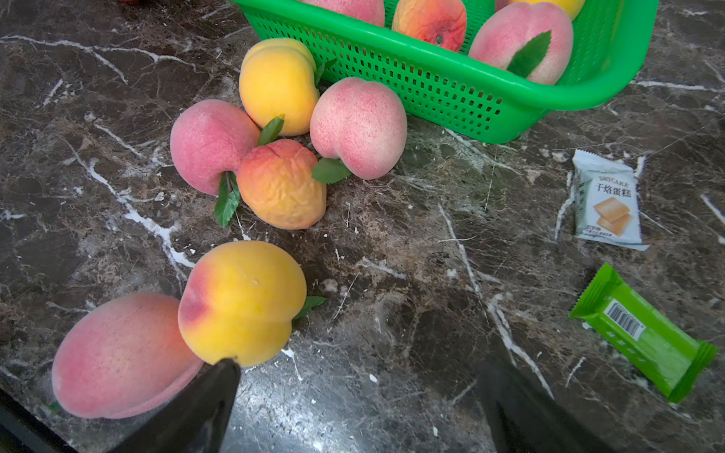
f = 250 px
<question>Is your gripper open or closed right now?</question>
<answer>Open</answer>
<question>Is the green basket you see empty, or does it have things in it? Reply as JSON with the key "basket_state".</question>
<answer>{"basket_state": "has things in it"}</answer>
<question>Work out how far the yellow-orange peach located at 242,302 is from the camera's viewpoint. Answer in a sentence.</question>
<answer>From the viewpoint of this photo, the yellow-orange peach located at 242,302 is 15.4 cm away.</answer>
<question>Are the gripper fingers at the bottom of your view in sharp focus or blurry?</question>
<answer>Blurry</answer>
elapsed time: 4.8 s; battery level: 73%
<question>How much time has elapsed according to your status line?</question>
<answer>The elapsed time is 4.8 s.</answer>
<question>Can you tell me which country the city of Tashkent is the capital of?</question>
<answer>Tashkent is the capital of Uzbekistan.</answer>
